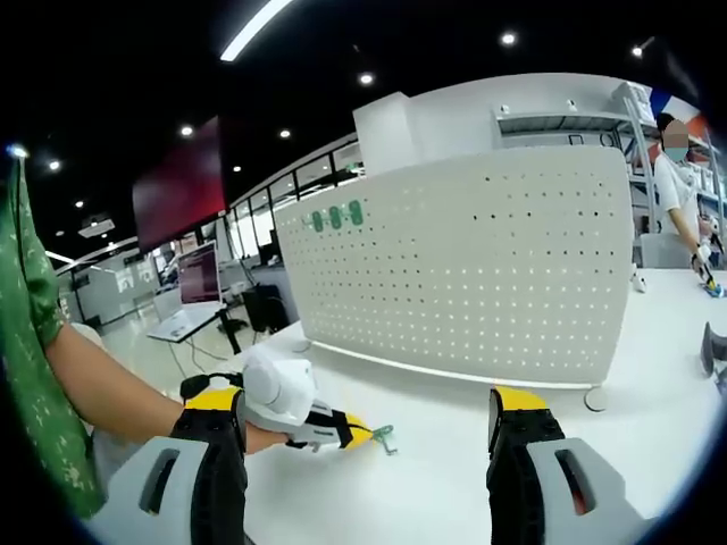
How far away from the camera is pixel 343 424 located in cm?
27.0

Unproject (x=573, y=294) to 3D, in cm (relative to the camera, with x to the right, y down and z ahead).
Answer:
(28.4, 1.9, 24.1)

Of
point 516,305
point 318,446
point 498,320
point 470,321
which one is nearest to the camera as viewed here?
point 318,446

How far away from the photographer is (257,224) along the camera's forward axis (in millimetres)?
5359

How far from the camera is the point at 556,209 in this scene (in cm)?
22.7

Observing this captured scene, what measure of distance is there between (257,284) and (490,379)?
2829mm

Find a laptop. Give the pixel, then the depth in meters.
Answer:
(194,298), 0.812 meters

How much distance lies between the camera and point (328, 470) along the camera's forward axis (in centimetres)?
25.0

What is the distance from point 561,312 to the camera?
25.8 cm

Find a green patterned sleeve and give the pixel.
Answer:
(41, 298)

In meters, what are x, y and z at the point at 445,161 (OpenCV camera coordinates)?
(0.110, -0.168, 0.296)

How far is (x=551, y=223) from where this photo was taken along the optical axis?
237 millimetres

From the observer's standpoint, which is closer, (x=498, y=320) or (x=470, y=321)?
(x=498, y=320)

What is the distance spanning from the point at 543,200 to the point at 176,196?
1007mm

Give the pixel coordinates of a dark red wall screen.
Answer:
[176,187]

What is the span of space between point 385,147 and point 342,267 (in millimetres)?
2573

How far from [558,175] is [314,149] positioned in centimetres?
454.9

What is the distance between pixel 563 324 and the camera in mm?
258

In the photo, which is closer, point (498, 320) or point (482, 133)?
point (498, 320)

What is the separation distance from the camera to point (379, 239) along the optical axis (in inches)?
15.92
